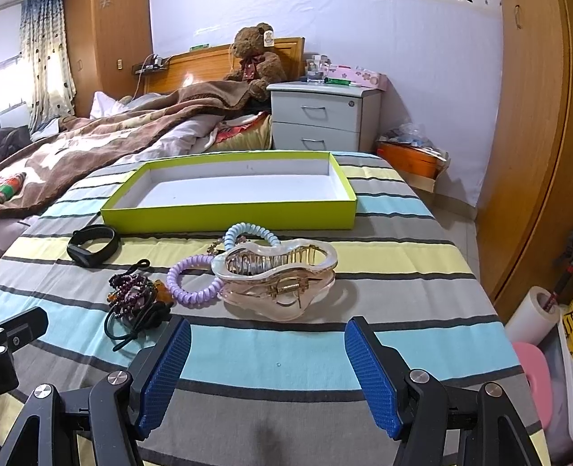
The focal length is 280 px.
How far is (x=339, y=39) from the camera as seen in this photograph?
1.214m

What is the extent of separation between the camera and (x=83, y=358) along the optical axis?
14.4 cm

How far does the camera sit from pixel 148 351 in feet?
0.265

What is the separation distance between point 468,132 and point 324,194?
126.4 cm

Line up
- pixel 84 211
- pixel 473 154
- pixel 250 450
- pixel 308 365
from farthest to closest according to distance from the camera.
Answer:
pixel 473 154 → pixel 84 211 → pixel 308 365 → pixel 250 450

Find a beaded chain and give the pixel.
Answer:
(219, 246)

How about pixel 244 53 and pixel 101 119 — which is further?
pixel 101 119

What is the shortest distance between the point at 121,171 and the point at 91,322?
374mm

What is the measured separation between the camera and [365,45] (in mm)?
1168

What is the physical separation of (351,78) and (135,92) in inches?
70.05

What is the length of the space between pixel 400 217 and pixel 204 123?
2.908 ft

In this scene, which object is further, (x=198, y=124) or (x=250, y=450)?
(x=198, y=124)

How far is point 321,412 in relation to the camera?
0.432ft

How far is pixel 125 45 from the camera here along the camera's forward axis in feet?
5.261

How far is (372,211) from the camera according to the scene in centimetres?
31.4

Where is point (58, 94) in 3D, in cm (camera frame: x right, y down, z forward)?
(-213.6, -139.8, 172.3)

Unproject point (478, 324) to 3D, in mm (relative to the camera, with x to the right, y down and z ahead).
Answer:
(157, 70, 175)

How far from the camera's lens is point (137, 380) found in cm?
6.6
